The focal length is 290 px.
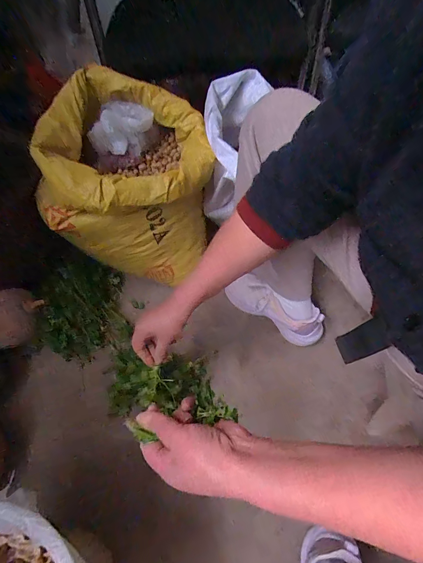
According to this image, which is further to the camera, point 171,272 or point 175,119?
point 171,272

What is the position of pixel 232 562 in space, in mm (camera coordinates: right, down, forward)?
(36, 479, 494)

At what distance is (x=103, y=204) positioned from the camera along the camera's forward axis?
1.739ft

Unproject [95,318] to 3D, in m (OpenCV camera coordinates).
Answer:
(-0.280, 0.090, 0.703)

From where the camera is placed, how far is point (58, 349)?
652 millimetres

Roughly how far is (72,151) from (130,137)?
0.139 m

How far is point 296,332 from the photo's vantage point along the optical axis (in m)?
0.657

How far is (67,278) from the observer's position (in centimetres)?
70.8

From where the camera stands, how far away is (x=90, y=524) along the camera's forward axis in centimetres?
51.2

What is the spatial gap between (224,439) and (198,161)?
20.06 inches

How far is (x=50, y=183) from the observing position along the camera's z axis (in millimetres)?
563

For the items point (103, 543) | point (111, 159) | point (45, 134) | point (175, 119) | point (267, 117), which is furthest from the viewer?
point (111, 159)

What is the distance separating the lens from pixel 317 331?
653 millimetres

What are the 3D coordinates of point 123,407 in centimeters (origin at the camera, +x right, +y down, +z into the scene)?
(-18.8, 26.9, 62.1)

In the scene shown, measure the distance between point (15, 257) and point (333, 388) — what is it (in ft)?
2.521

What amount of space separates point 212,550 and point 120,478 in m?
0.211

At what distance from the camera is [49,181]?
562 millimetres

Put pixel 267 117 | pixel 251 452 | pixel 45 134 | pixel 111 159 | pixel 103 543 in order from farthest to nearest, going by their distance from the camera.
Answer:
1. pixel 111 159
2. pixel 45 134
3. pixel 103 543
4. pixel 267 117
5. pixel 251 452

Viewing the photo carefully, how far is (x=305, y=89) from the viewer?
1.324 ft

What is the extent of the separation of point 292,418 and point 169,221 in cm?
51.4

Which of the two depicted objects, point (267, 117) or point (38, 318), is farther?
point (38, 318)

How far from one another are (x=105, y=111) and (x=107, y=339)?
0.509 meters

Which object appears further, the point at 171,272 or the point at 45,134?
the point at 171,272
